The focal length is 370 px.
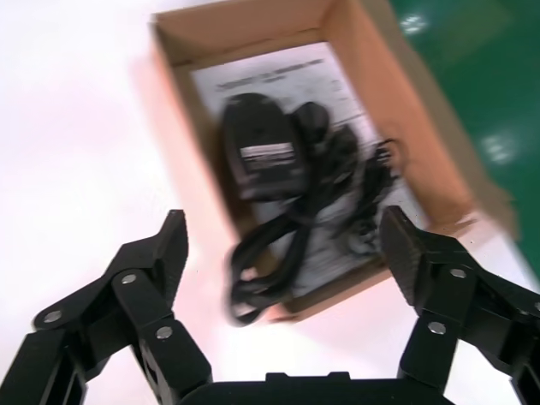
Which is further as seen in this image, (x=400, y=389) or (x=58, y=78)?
(x=58, y=78)

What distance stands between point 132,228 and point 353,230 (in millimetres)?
170

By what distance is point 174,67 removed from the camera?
0.292 m

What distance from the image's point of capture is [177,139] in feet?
0.909

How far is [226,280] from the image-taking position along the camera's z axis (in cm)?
26.4

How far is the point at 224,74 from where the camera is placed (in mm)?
306

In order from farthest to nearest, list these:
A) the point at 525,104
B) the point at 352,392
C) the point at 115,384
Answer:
1. the point at 525,104
2. the point at 115,384
3. the point at 352,392

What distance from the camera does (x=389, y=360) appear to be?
0.289m

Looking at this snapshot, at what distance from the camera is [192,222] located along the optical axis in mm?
267

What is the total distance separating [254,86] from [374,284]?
18.3 cm

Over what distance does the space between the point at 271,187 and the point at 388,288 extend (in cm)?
14.0

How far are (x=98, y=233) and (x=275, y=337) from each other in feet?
0.467

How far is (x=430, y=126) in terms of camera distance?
0.306 m

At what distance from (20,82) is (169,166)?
11.5cm

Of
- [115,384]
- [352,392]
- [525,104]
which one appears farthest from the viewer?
[525,104]

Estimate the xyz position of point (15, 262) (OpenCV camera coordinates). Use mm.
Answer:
(-157, 37, 224)

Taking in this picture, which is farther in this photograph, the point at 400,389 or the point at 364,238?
the point at 364,238

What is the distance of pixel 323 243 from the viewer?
29.6 centimetres

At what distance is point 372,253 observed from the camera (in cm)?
30.5

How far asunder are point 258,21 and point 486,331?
277mm

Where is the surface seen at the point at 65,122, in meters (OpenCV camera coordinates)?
(-0.141, -0.056, 0.253)

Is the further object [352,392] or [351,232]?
[351,232]

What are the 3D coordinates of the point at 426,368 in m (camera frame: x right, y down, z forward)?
(0.032, 0.034, 0.076)
